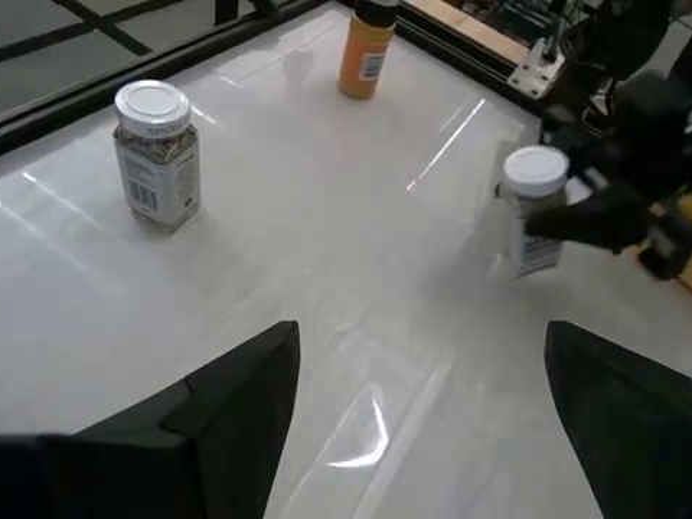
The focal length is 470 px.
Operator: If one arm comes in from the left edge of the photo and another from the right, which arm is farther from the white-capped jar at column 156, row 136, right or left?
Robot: right
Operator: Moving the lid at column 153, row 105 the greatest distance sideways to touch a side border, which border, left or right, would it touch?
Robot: right
